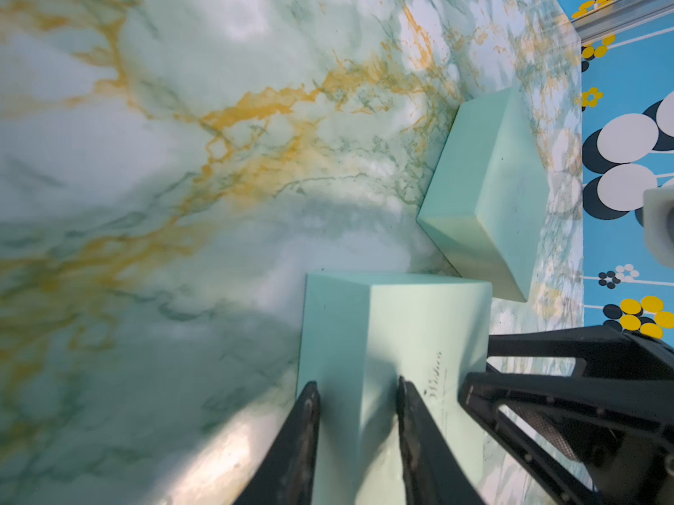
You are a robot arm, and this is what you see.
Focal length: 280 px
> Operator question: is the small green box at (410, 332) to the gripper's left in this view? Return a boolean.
False
